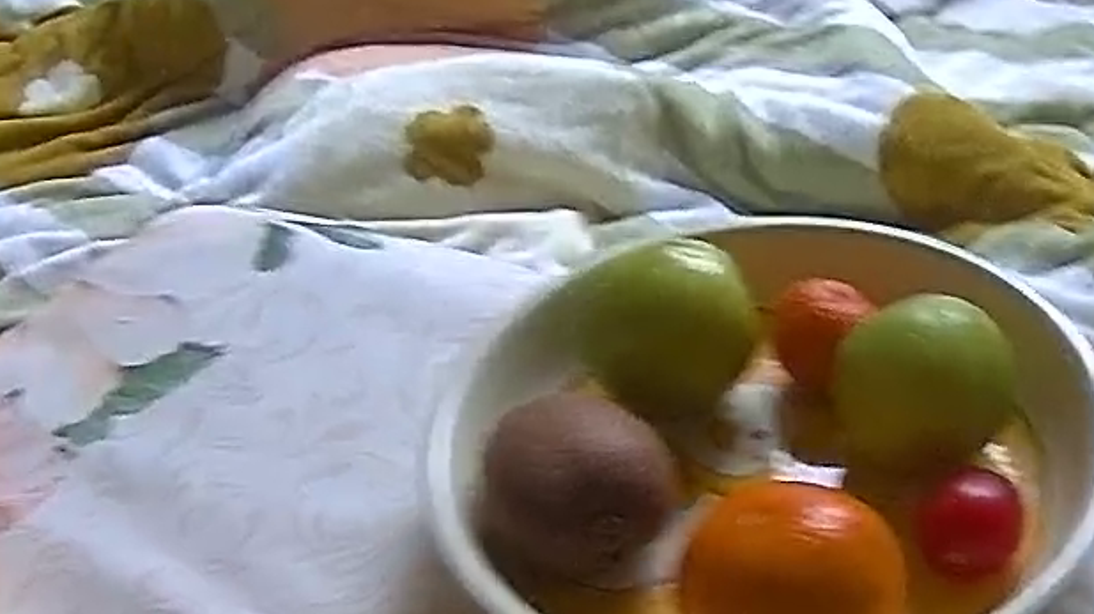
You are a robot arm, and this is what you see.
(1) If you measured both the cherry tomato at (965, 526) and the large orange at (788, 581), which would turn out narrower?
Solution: the cherry tomato
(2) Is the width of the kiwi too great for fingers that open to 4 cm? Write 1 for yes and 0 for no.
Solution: 1
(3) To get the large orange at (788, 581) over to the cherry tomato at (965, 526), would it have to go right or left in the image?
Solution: right
